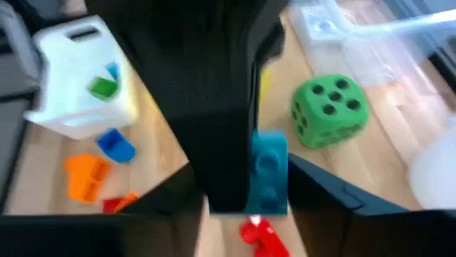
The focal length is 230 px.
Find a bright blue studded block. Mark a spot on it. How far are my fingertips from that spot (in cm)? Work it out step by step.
Where the fingertips would meet: at (249, 166), depth ≈ 10.9 cm
Bright blue studded block: at (117, 148), depth ≈ 32.1 cm
Forward = object depth − fingertip depth = 32.1 − 10.9 = 21.2 cm
Right of the fingertips ≈ -16.1 cm
Down from the fingertips ≈ 1.2 cm
Total distance = √(forward² + right² + down²) = √(21.2² + (-16.1)² + 1.2²) = 26.6 cm
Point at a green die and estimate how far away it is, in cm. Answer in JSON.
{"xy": [330, 107], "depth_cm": 29.4}
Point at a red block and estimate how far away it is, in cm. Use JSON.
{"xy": [258, 234], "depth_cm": 27.9}
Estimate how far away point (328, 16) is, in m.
0.29
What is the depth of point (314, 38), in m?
0.43
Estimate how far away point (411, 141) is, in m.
0.34
